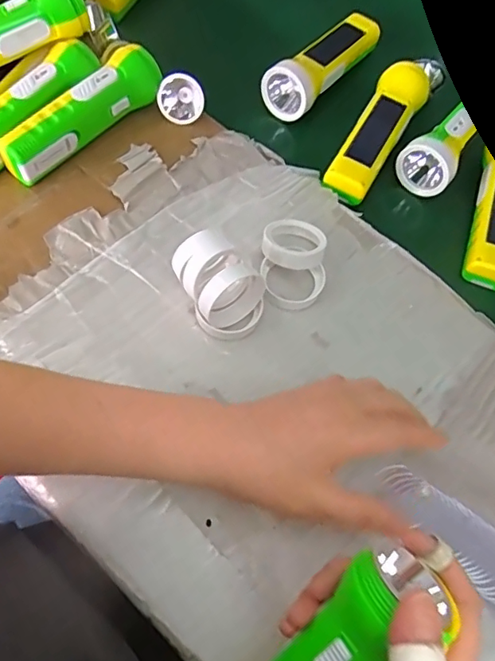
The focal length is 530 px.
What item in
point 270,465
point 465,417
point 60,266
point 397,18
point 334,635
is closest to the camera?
point 334,635

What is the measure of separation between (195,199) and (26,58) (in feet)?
0.614

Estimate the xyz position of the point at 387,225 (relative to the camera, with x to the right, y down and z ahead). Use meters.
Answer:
(0.139, -0.104, 0.522)

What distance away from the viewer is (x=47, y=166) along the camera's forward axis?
446 mm

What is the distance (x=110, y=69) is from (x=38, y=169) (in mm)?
106

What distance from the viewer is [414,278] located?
1.433 feet

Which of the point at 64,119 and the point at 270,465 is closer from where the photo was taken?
the point at 270,465

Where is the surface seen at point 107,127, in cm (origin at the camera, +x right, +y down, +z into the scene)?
(-12.6, -18.3, 47.4)

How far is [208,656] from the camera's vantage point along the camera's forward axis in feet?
1.052

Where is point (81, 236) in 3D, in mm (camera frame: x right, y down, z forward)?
(-138, -78, 438)

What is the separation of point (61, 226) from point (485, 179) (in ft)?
1.198

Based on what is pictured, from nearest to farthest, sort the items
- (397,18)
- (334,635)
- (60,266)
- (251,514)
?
1. (334,635)
2. (251,514)
3. (60,266)
4. (397,18)

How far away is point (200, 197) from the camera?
46.0 cm

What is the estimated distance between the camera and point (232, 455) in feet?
0.977

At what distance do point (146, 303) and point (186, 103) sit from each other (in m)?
0.203

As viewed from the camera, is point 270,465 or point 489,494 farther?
point 489,494

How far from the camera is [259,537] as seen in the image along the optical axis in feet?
1.137

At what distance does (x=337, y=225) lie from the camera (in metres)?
0.456

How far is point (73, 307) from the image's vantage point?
408 mm

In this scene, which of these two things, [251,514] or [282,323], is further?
[282,323]

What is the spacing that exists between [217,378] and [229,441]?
104 mm

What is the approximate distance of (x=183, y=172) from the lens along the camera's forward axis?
1.535 feet

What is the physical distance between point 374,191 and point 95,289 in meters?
0.280
